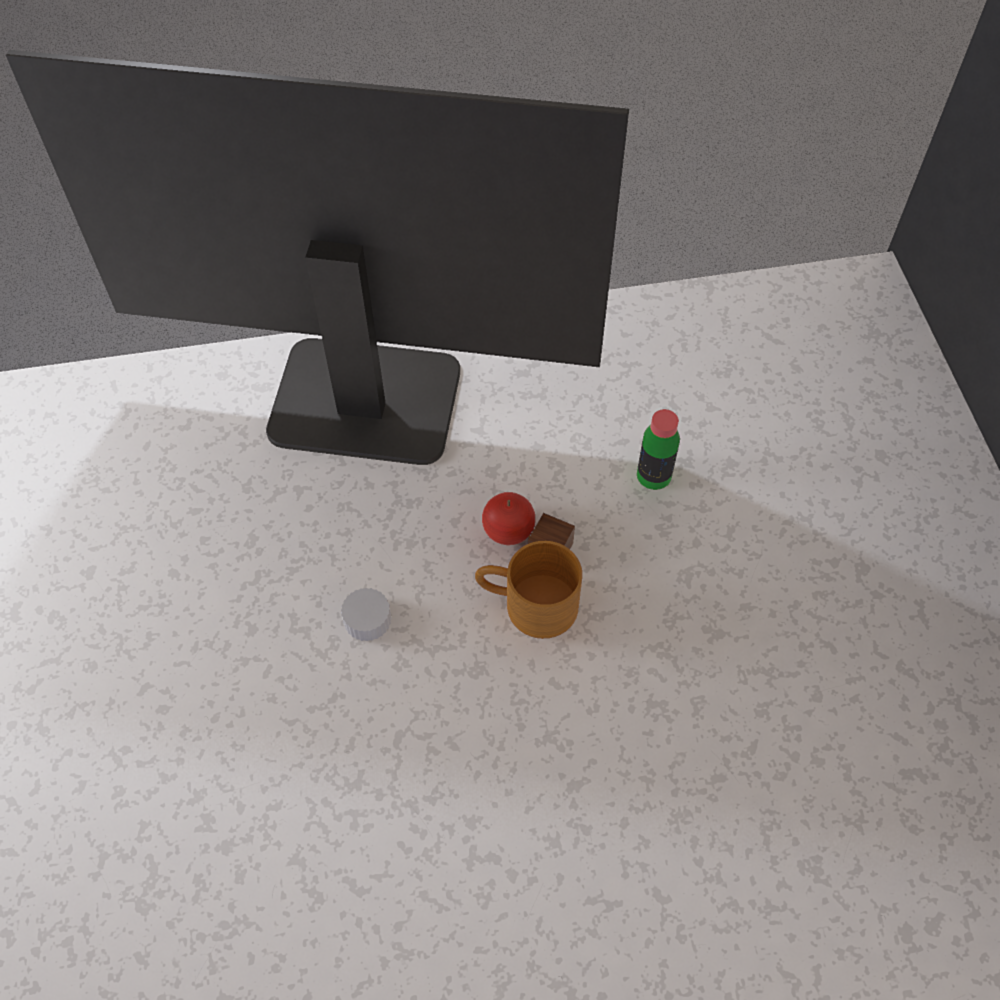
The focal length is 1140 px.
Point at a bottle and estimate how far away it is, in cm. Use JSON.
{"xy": [659, 450], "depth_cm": 128.8}
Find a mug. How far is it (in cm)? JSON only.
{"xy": [539, 583], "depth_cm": 128.4}
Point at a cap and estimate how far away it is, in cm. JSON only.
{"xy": [366, 614], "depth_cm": 124.2}
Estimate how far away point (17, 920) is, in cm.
109.7
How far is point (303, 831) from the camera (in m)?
1.142
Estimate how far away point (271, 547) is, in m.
1.315
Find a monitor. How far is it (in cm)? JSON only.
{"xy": [341, 228], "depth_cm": 116.8}
